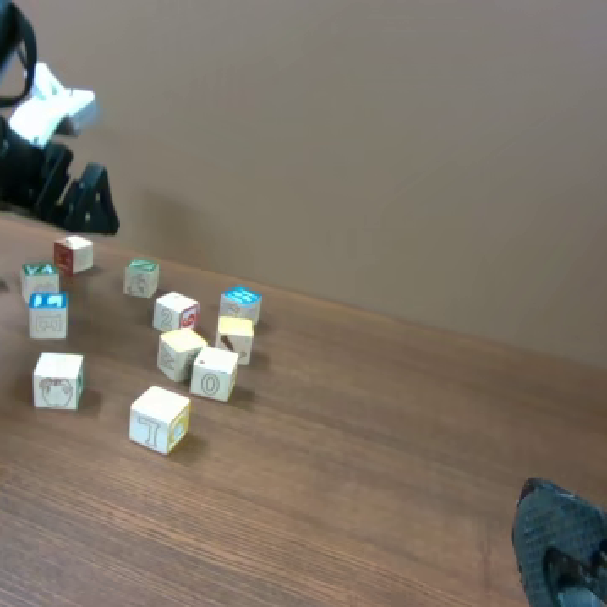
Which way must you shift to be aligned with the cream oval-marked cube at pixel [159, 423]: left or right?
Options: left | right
left
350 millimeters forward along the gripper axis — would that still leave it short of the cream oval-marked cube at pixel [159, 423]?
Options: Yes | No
No
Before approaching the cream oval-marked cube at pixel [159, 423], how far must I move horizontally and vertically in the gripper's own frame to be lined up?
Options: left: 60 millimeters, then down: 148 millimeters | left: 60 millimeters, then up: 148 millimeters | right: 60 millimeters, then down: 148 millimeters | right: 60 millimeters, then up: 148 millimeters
left: 60 millimeters, then down: 148 millimeters
